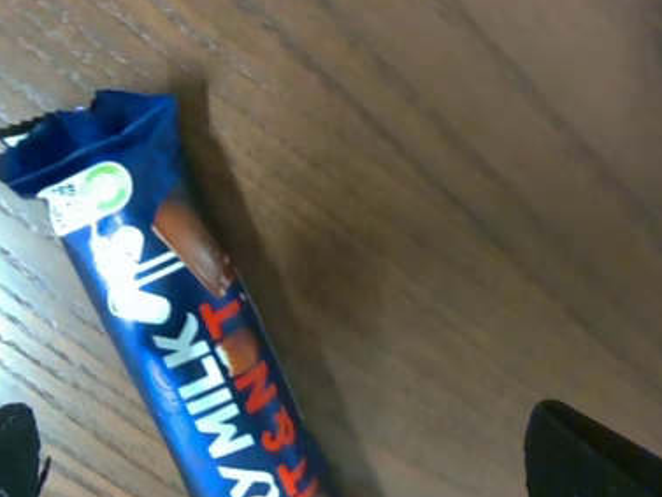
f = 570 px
Between the spot at pixel x=81, y=6 and the spot at pixel x=460, y=227, the more distant from the lens is the spot at pixel x=460, y=227.
Between the blue chocolate bar at pixel x=185, y=362 and the spot at pixel x=645, y=76, the more distant from the lens is the spot at pixel x=645, y=76.
The image puts the spot at pixel x=20, y=308 at a depth of 5.0 in.
From where the picture was taken, the spot at pixel x=129, y=371 is about 4.8 in away.
The spot at pixel x=348, y=487 has a depth from the camera of 5.9 in.
The camera is separated from the spot at pixel x=123, y=457 by 5.4 in.
